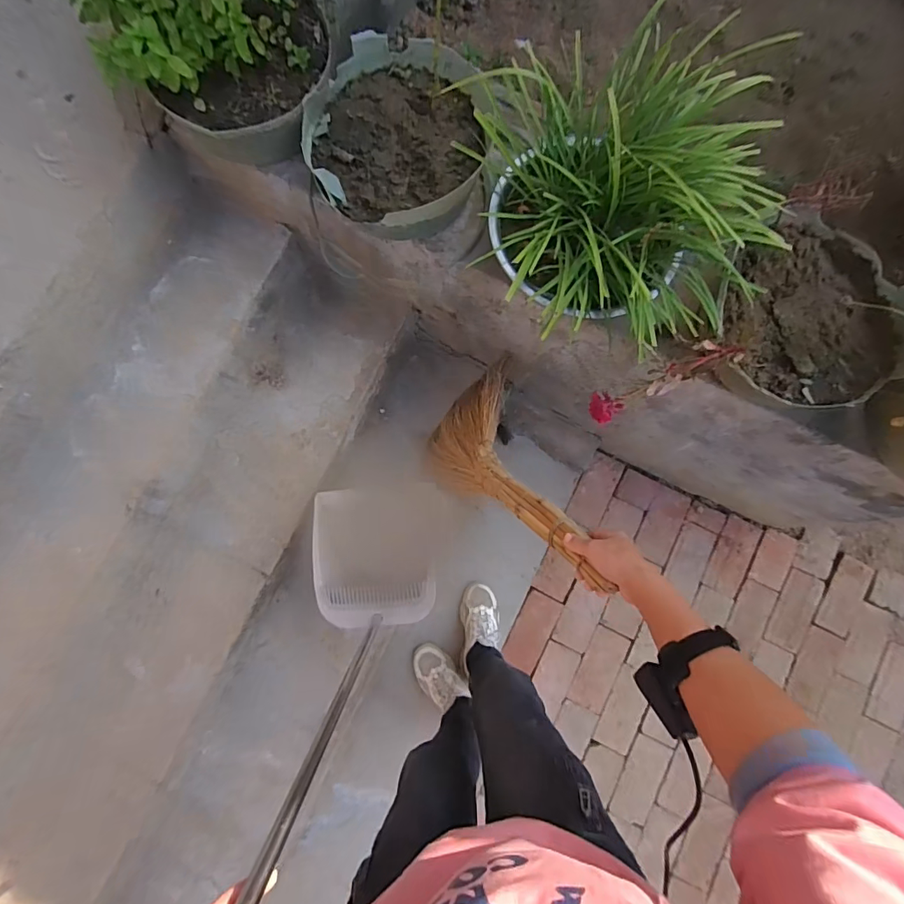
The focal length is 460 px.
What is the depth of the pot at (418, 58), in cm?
85.2
